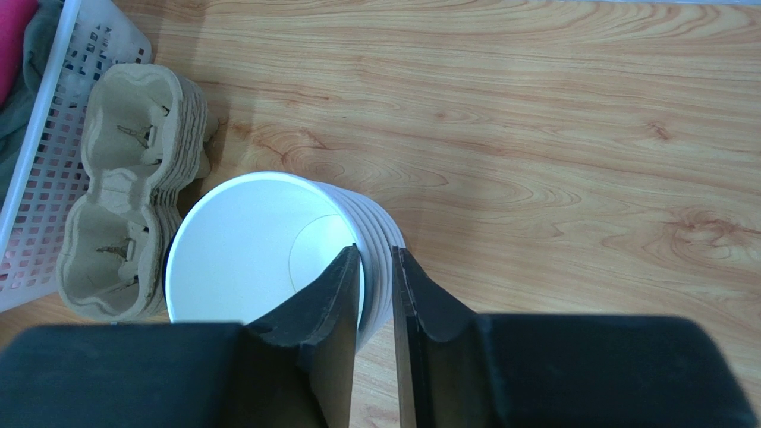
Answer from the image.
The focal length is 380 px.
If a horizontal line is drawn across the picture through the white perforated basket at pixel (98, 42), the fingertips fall below it.
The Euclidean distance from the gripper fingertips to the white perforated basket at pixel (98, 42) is 13.8 inches.
